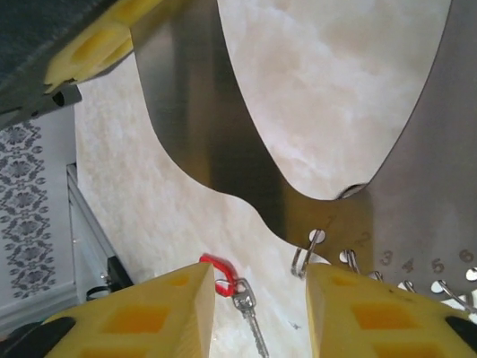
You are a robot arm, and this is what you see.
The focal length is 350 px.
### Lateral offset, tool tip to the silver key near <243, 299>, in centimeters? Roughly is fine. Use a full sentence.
The left-right offset of the silver key near <243, 299> with respect to the end effector is 1 cm to the left.

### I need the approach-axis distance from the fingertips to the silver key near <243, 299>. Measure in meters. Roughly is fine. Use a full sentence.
Along the tool axis, the silver key near <243, 299> sits beyond the tool tip by 0.10 m.

